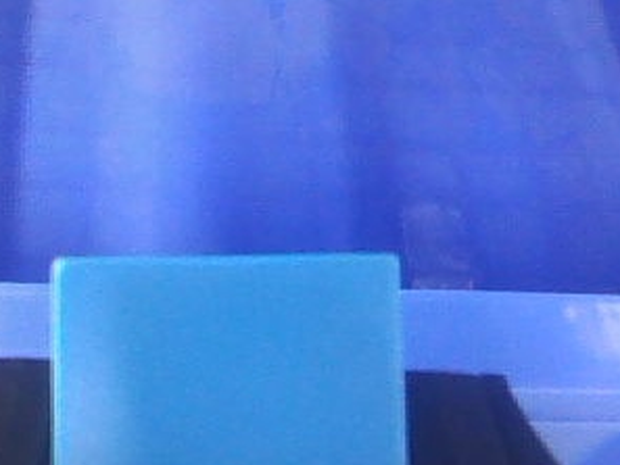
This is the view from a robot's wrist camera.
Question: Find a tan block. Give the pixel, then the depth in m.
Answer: I can't tell, because I don't see any tan block.

